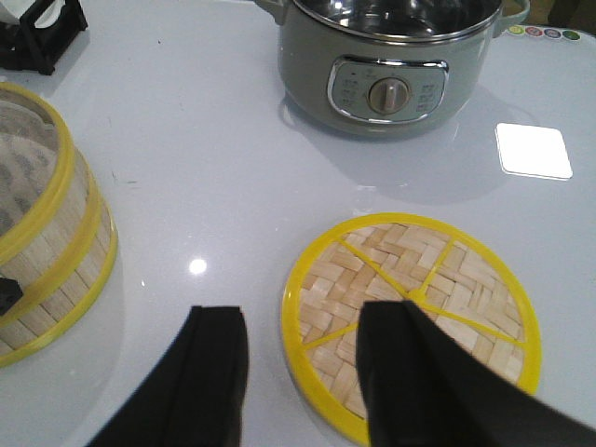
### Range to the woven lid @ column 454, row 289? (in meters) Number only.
0.397

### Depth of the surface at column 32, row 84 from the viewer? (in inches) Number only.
23.4

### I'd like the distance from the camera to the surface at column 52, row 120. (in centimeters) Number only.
37.3

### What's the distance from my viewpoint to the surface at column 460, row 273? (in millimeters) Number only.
410

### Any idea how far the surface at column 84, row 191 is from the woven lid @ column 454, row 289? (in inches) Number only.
12.7

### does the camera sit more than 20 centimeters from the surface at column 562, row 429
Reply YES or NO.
NO

